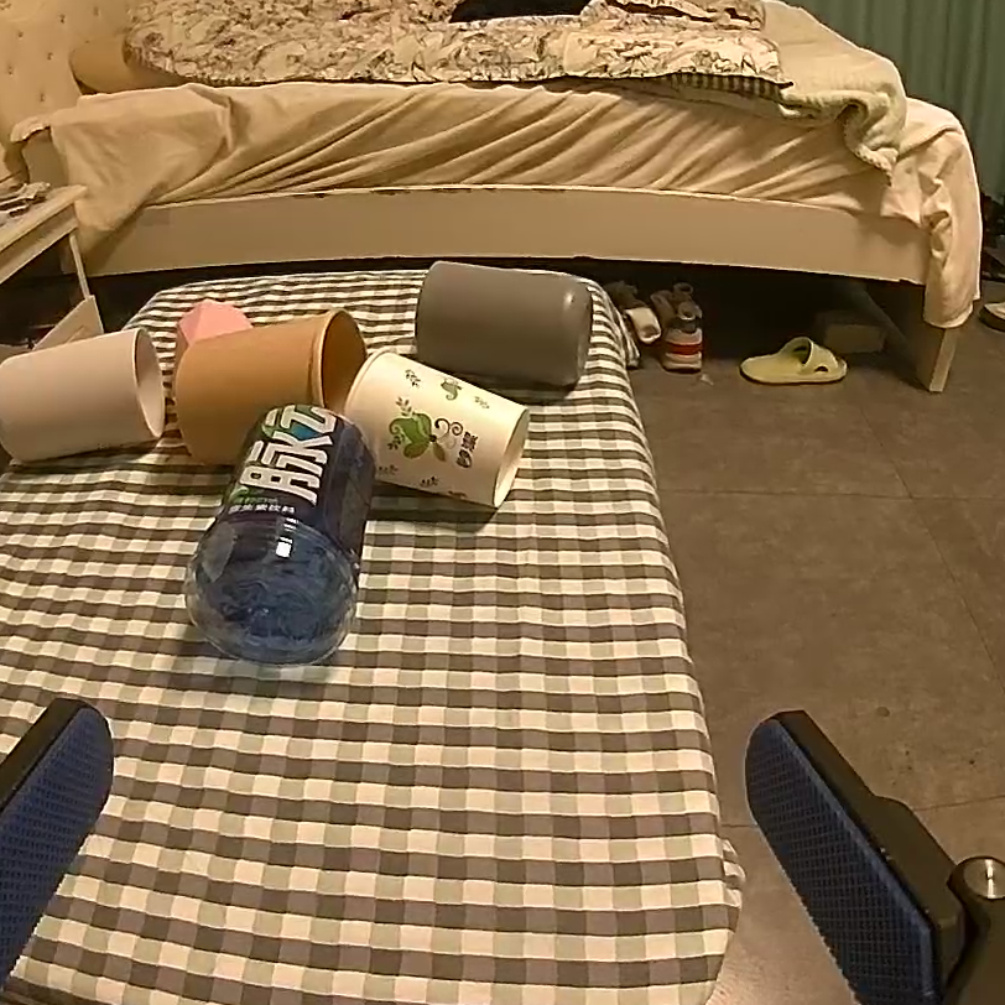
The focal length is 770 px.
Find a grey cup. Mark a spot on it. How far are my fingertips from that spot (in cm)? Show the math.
Where the fingertips would meet: at (439, 699), depth ~ 12.9 cm
Grey cup: at (503, 321), depth ~ 45.4 cm
Forward = object depth - fingertip depth = 45.4 - 12.9 = 32.5 cm
Right of the fingertips ~ 4.1 cm
Down from the fingertips ~ -13.8 cm
Distance = sqrt(forward**2 + right**2 + down**2) = sqrt(32.5**2 + 4.1**2 + (-13.8)**2) = 35.5 cm
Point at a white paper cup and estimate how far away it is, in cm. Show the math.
Position in the image: (441, 426)
Edges: (411, 489), (454, 377)
Span in pixels = sqrt((454 - 411)**2 + (489 - 377)**2) = 120 px
True span ~ 5.9 cm
Depth = focal length * true span / span in pixels = 770 * 5.9 / 120 = 37.9 cm
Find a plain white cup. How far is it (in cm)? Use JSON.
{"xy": [76, 407], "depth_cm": 41.4}
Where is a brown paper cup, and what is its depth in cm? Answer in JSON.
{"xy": [261, 389], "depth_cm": 37.3}
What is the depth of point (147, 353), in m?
0.46
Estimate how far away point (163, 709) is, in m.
0.30
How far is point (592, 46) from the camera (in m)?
1.18
